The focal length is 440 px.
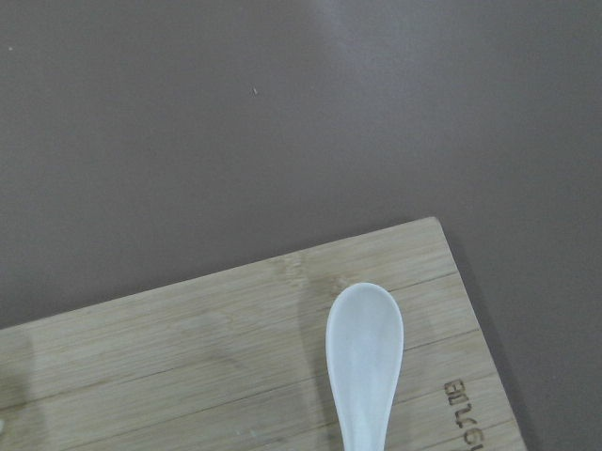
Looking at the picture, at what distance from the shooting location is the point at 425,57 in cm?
29.3

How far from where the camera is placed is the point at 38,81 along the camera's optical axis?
10.99 inches

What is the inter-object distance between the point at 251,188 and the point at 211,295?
6.9 cm

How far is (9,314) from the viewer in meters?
0.236

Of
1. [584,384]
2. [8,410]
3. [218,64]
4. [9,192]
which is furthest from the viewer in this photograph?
[218,64]

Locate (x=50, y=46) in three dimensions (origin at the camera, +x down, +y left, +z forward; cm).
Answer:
(-12.0, 16.6, 28.7)

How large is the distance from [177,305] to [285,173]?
0.326ft

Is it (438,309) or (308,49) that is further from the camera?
(308,49)

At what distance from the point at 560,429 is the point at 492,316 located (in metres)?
0.066

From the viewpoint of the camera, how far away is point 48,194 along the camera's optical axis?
257 mm

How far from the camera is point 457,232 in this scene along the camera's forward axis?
258mm

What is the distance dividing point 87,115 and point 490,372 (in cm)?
27.7

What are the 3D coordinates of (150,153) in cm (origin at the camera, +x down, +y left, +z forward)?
(-4.6, 9.2, 26.7)

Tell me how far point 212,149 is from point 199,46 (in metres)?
0.077

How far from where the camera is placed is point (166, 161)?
0.872ft

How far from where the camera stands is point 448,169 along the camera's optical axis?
270mm

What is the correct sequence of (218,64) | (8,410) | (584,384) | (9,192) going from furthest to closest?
(218,64) > (9,192) > (584,384) > (8,410)

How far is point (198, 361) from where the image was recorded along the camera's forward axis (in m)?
0.223

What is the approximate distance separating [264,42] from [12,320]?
22.6 cm

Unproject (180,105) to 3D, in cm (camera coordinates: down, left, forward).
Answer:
(-7.8, 7.7, 27.7)

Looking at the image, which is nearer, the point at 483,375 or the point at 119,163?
the point at 483,375

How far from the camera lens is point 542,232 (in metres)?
0.260

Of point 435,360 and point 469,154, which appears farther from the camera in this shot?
point 469,154
